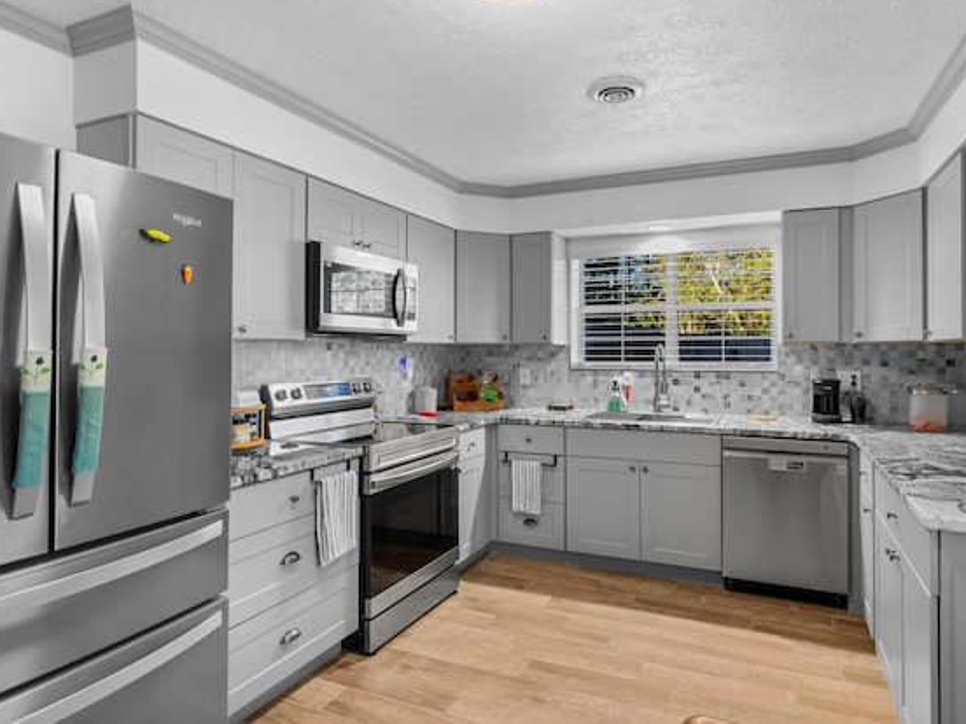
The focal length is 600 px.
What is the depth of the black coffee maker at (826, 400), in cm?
353.5
